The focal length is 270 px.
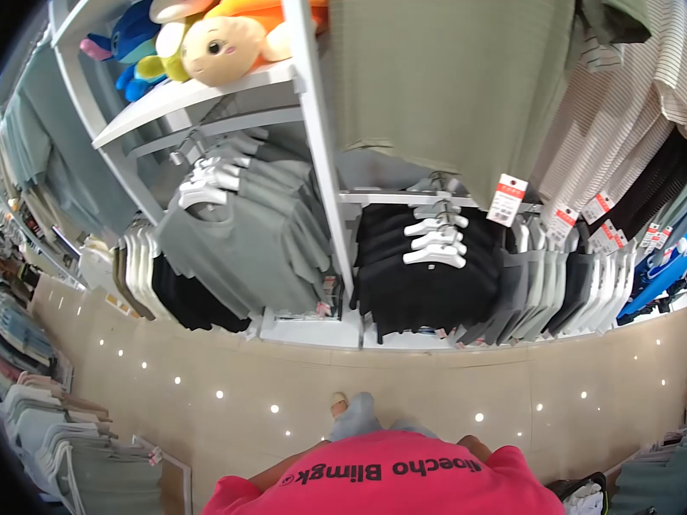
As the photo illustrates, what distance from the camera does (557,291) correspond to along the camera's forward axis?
64.4 cm

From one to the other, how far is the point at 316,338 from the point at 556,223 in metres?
1.288

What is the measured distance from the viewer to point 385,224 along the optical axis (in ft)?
2.658

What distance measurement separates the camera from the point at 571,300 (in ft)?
2.096

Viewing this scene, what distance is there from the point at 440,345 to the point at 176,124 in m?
1.570

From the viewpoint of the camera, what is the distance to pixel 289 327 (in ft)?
4.855

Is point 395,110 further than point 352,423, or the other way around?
point 352,423

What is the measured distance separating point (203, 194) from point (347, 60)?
421 mm

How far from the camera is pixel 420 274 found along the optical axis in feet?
2.563

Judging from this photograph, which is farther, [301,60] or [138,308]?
[138,308]

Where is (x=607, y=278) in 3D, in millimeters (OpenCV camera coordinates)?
(968, 87, 604)

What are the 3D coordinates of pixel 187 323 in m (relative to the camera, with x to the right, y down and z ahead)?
(-0.702, 0.292, 1.006)

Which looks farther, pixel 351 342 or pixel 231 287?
pixel 351 342

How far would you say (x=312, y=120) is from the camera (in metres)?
0.389

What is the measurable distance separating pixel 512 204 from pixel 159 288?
120.2cm

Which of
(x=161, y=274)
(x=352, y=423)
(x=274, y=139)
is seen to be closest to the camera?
(x=352, y=423)

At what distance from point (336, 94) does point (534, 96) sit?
0.313 metres

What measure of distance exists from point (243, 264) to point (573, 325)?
125.6 centimetres

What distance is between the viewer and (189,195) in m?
0.544

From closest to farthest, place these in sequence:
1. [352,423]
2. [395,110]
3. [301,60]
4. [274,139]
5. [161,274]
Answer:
[301,60]
[395,110]
[352,423]
[274,139]
[161,274]

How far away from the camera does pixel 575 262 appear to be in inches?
25.15

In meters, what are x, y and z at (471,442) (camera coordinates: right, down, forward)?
(0.348, 0.534, 0.549)

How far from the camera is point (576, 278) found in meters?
0.638
